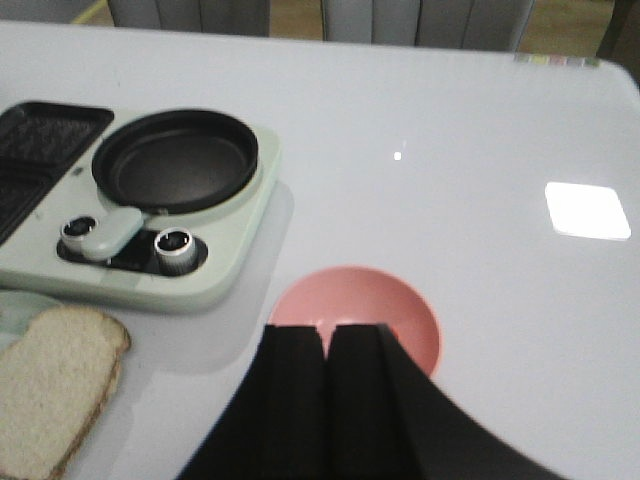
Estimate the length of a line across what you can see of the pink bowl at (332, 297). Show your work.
Real size: about 12.8 cm
Edge pixels: (282, 295), (439, 330)
Apparent size = sqrt((439 - 282)^2 + (330 - 295)^2) = 161 px
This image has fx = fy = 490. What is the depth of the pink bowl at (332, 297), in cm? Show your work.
Distance = focal length * real size / apparent size = 490 * 12.8 / 161 = 39.0 cm
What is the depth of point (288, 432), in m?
0.08
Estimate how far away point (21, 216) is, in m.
0.46
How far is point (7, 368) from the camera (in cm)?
40.8
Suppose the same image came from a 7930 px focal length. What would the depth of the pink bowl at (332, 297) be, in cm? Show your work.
Distance = focal length * real size / apparent size = 7930 * 12.8 / 161 = 630.5 cm
